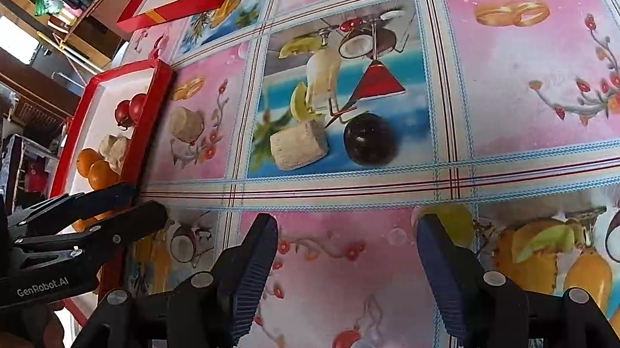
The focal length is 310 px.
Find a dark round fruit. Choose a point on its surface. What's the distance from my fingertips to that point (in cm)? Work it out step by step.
Where the fingertips would meet: pixel (347, 225), depth ≈ 12.9 cm
Dark round fruit: pixel (369, 140), depth ≈ 15.2 cm
Ahead = object depth − fingertip depth = 15.2 − 12.9 = 2.3 cm
Right of the fingertips ≈ 1.1 cm
Down from the fingertips ≈ -3.7 cm
Distance = √(ahead² + right² + down²) = √(2.3² + 1.1² + (-3.7)²) = 4.5 cm
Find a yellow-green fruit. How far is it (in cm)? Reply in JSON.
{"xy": [452, 219], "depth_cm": 14.4}
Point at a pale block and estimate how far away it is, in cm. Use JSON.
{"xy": [298, 144], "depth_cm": 16.8}
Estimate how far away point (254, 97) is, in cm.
22.9
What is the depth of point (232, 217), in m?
0.195
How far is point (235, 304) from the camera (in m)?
0.070
